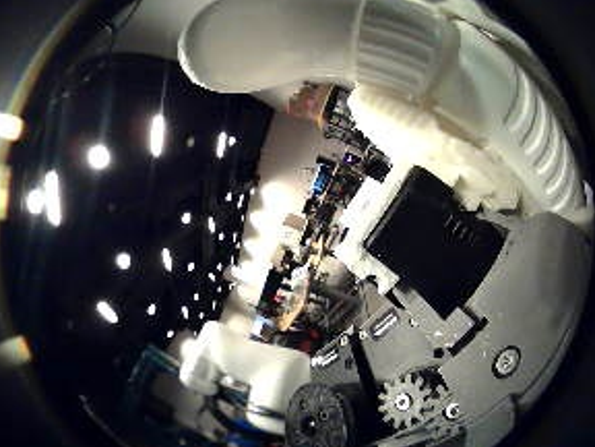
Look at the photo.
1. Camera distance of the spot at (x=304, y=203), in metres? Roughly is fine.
5.76 metres
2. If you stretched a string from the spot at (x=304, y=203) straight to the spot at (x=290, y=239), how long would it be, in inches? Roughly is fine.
59 inches
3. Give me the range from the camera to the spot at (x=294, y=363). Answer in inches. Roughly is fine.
8 inches
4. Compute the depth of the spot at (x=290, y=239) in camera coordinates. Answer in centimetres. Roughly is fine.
617 centimetres
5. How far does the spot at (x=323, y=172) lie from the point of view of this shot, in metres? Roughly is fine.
4.63 metres
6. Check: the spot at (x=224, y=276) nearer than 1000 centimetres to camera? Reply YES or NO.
YES
